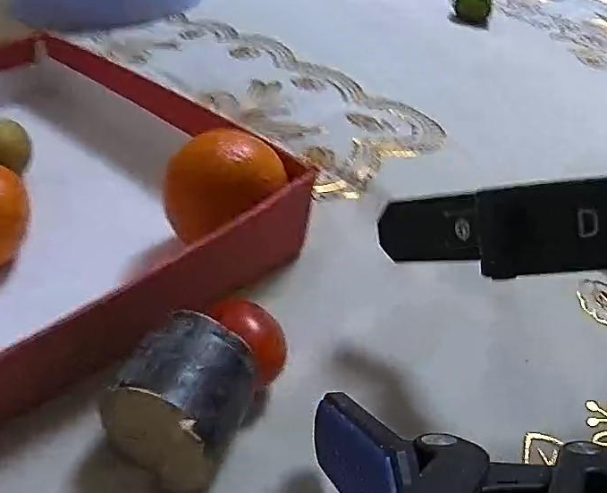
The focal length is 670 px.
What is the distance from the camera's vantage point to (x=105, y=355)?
0.185m

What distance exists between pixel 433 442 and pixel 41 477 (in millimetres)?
110

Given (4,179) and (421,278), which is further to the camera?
(421,278)

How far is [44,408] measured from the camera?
0.178 m

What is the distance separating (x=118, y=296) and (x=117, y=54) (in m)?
0.260

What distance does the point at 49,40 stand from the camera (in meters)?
0.317

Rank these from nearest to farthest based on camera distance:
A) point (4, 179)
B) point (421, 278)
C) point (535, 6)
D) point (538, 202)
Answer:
1. point (538, 202)
2. point (4, 179)
3. point (421, 278)
4. point (535, 6)

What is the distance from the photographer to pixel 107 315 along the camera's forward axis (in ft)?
0.573

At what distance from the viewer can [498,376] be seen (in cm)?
20.6

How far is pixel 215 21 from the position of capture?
0.450 meters

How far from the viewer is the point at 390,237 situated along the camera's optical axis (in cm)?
20.4

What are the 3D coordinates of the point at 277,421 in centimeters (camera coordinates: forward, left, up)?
(18.7, 0.6, -5.0)

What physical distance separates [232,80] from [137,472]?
249 millimetres

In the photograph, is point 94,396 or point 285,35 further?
point 285,35

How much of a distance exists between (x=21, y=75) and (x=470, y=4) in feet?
1.123

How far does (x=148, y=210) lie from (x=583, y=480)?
20.6 cm

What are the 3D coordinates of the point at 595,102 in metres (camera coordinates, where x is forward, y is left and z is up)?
(0.399, -0.194, 0.090)

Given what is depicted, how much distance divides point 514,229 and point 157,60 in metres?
0.283

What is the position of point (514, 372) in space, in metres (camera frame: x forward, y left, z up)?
(0.207, -0.070, -0.040)

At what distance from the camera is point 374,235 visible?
0.263 metres

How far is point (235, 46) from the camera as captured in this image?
0.407 metres

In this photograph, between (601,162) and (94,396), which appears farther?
(601,162)

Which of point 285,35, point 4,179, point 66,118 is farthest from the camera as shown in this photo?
point 285,35
